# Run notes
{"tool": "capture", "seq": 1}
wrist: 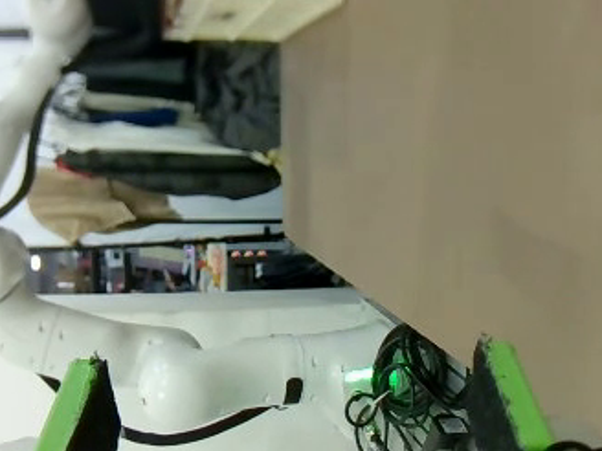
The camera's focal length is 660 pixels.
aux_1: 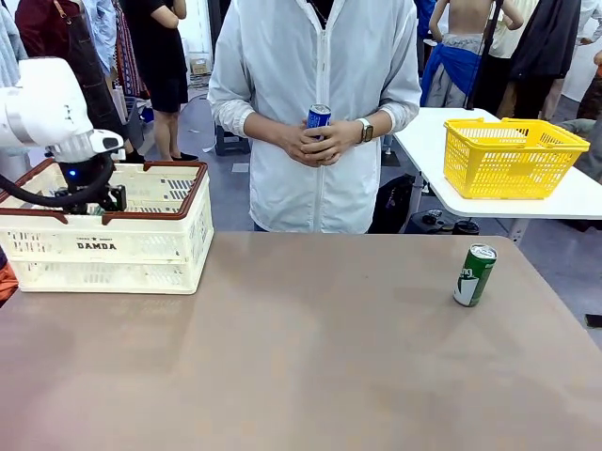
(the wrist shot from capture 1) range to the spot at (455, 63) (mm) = 517
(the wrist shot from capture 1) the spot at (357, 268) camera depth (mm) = 789
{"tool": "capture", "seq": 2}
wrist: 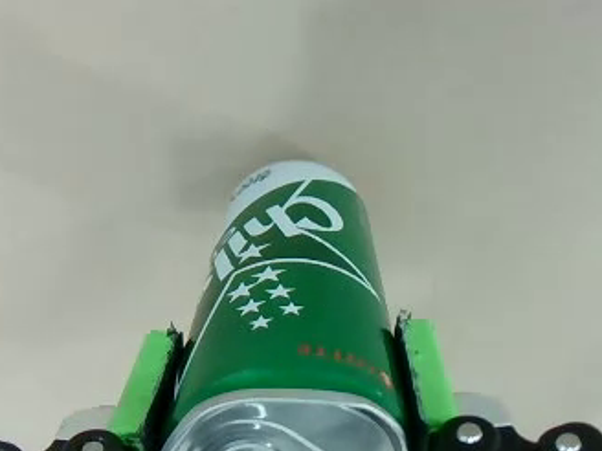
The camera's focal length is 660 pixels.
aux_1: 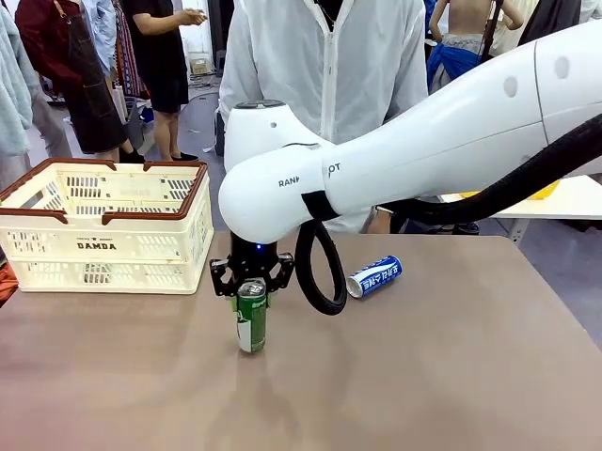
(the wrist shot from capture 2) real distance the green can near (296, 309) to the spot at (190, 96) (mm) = 129
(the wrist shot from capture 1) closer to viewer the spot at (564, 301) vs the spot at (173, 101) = spot at (564, 301)
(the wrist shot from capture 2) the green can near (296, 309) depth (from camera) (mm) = 126
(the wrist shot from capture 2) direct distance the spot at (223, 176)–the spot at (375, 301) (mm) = 118
